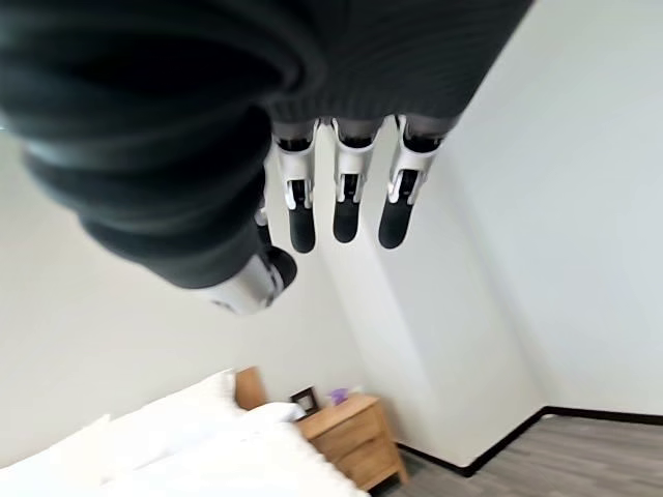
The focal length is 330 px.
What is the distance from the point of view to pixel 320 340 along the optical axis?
195.0 cm

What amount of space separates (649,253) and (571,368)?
0.622 m

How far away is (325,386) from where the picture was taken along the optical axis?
6.213ft

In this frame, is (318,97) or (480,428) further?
(480,428)

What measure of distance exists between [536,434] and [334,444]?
0.913 meters

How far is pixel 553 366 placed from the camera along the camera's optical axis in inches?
61.41

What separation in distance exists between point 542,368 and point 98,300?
2231 mm

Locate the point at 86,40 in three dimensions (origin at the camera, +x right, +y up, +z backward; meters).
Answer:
(-0.032, 0.031, -0.045)

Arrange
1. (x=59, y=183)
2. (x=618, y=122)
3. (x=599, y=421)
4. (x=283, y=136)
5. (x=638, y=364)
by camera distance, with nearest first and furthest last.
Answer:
(x=59, y=183)
(x=283, y=136)
(x=618, y=122)
(x=638, y=364)
(x=599, y=421)

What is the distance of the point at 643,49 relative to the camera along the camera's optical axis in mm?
1000

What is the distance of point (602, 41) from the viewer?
43.21 inches

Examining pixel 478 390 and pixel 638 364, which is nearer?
pixel 638 364

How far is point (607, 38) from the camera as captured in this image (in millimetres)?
1081

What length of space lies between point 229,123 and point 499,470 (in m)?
1.718

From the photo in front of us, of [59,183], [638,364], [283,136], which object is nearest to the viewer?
[59,183]

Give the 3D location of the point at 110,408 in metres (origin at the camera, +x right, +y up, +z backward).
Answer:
(-0.981, -0.689, -1.566)

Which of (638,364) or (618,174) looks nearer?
(618,174)

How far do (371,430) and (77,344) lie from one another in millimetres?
1467

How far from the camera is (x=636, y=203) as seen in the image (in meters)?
1.127

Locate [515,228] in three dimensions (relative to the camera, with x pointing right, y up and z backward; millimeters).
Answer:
(948, 171, -1560)

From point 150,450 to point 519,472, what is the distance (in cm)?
136.8

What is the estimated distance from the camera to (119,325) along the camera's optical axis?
166.0 cm

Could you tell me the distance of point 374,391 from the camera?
202.8 cm
